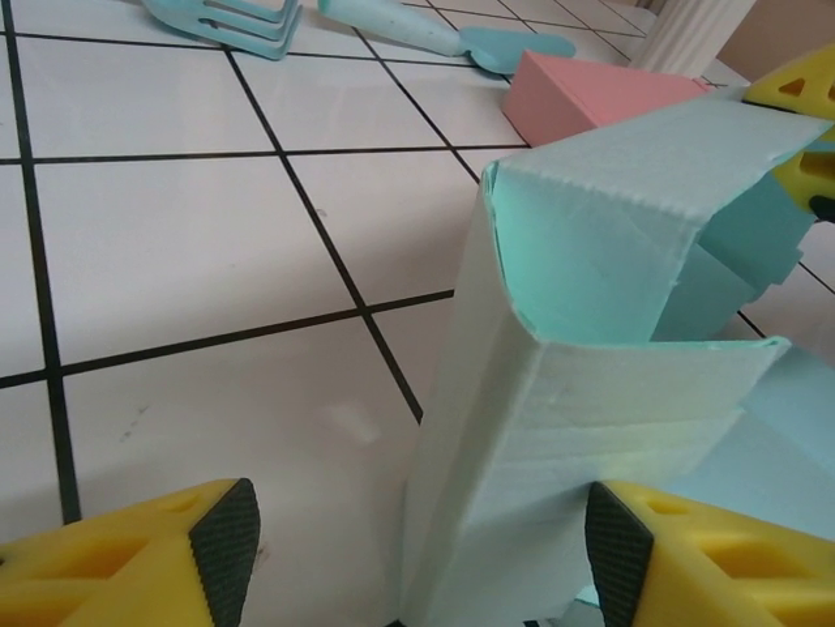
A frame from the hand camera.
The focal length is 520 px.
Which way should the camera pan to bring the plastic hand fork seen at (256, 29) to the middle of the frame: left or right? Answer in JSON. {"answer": "left"}
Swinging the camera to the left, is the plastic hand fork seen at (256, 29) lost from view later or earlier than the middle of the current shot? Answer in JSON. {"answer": "later"}
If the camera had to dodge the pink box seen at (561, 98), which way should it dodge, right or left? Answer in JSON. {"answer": "left"}
